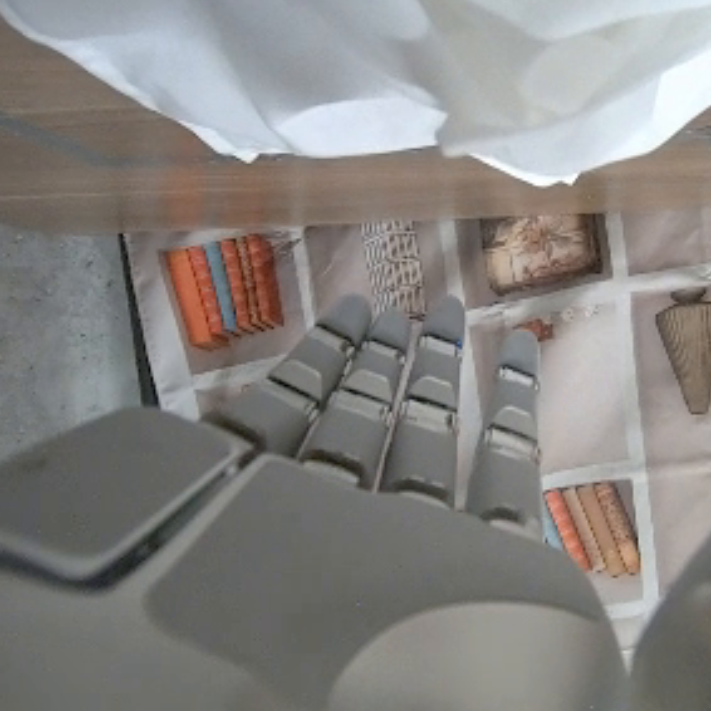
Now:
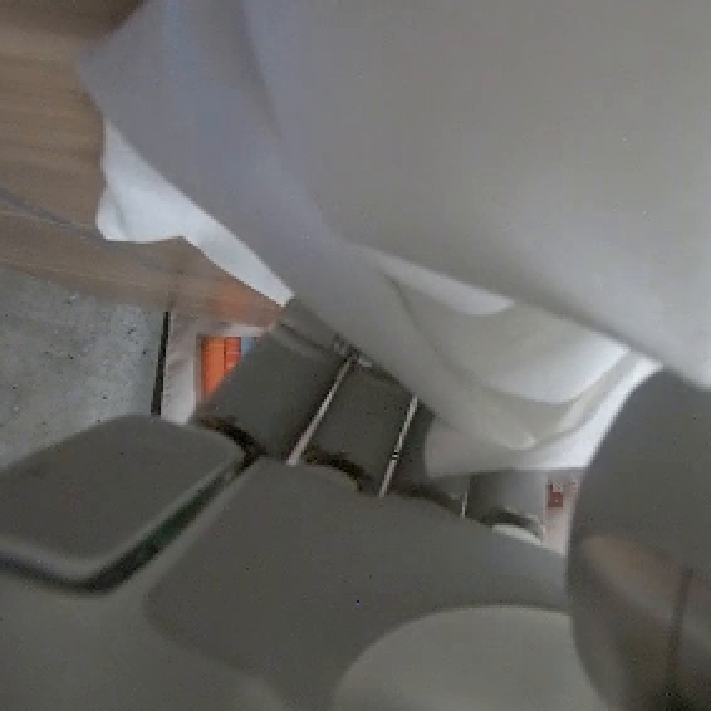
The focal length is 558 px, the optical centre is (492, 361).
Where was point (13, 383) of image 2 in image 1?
out of view
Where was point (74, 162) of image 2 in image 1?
out of view
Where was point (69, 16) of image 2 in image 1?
out of view
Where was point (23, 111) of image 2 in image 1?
out of view
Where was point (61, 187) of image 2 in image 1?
out of view
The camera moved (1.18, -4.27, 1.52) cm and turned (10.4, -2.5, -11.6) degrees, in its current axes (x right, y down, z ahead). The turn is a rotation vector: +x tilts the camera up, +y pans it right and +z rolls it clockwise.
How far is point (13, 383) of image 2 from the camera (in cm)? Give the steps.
Match in image 1: out of view, so can't triangulate
Estimated depth: about 56.1 cm
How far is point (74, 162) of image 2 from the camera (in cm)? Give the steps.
Match in image 1: out of view, so can't triangulate
Estimated depth: about 21.3 cm
